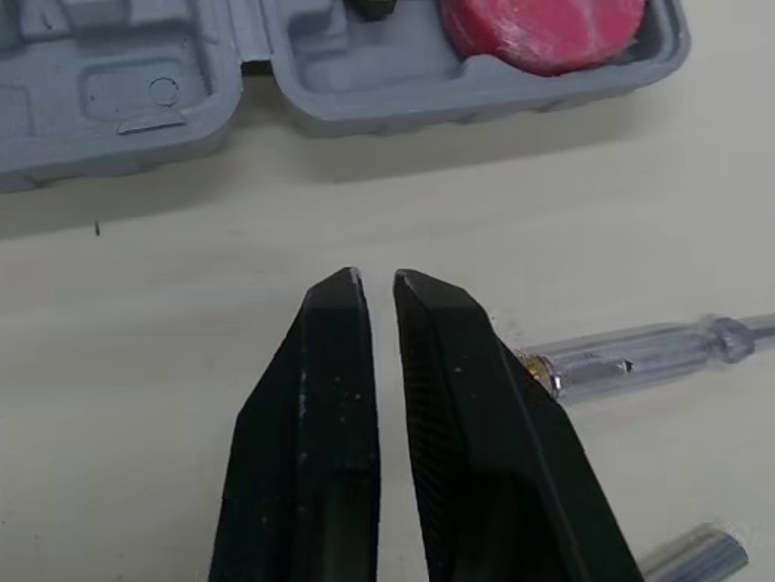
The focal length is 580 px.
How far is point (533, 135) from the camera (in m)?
0.172
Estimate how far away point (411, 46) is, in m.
0.165
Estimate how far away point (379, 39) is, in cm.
16.3
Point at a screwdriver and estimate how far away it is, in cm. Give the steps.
Position in the image: (579, 370)
Edges: (661, 324), (671, 378)
Apparent span = √((671 - 661)² + (378 - 324)²) = 55 px
Actual span ≈ 1.5 cm
Depth = focal length · actual span / apparent span = 580 · 1.5 / 55 = 15.8 cm
